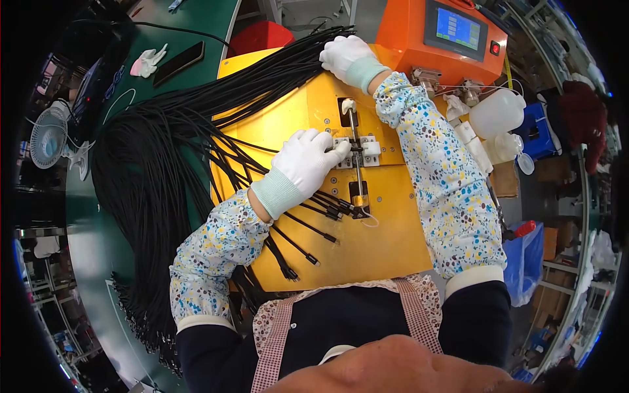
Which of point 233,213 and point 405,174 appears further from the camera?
point 405,174

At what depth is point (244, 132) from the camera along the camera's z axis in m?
0.321

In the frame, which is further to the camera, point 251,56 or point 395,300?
point 251,56

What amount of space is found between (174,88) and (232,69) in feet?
0.503

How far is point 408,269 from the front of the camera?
32.3cm

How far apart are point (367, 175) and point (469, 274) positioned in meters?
0.218

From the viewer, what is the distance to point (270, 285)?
0.314 metres

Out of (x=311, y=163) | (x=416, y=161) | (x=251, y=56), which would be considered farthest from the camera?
(x=251, y=56)

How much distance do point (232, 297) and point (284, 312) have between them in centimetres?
12.7

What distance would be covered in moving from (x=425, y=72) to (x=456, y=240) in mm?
279

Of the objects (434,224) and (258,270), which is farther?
(258,270)

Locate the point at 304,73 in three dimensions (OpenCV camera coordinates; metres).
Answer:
(-0.031, -0.238, 0.319)

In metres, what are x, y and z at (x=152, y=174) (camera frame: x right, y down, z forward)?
(-0.325, -0.052, 0.285)

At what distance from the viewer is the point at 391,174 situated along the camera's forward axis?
1.068ft

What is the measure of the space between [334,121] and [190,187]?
0.282m

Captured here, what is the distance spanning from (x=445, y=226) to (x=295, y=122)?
280 millimetres

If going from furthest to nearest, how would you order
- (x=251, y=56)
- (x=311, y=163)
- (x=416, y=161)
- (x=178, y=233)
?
(x=251, y=56) > (x=178, y=233) > (x=416, y=161) > (x=311, y=163)

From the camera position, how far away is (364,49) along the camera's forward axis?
240mm

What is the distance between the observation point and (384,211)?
32.0cm

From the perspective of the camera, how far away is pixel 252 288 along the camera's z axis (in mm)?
317

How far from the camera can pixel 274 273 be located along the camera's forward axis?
0.311 metres

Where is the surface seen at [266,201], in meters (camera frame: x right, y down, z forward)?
(-0.066, 0.001, 0.240)

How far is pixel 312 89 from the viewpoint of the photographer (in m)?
0.326
